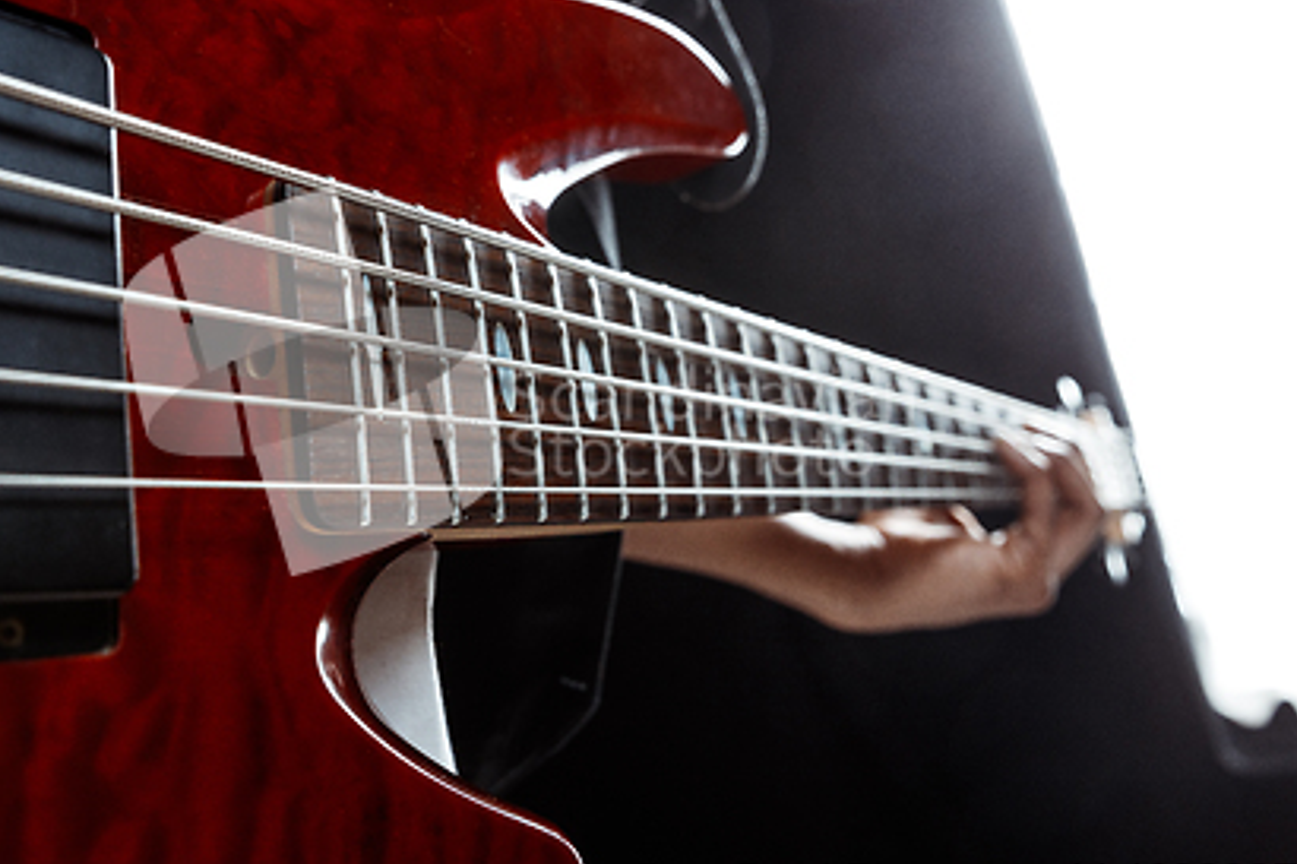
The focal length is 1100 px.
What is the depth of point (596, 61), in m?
0.392
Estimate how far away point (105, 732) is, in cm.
21.6
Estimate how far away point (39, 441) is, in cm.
21.0
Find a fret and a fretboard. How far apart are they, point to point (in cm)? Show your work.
Fret: at (355, 365), depth ~ 27.5 cm
Fretboard: at (593, 394), depth ~ 34.8 cm
Difference in the image plane ~ 6.5 cm
Depth difference = 34.8 - 27.5 = 7.3 cm
Straight-line distance = sqrt(difference in the image plane**2 + depth difference**2) = sqrt(6.5**2 + 7.3**2) = 9.8 cm
